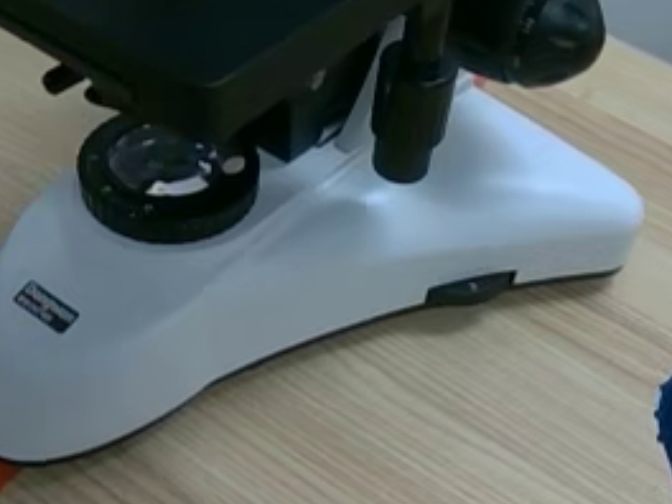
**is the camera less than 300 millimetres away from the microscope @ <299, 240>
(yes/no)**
no

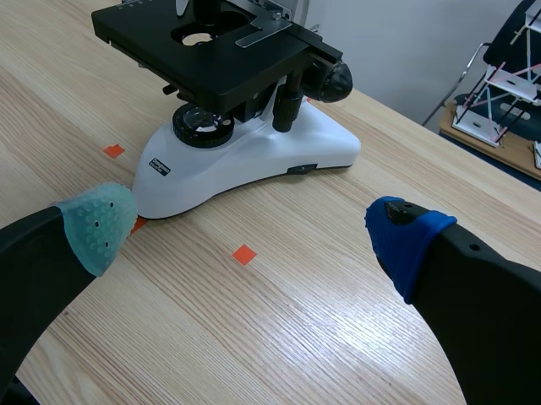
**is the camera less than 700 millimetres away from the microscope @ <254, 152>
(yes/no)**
yes

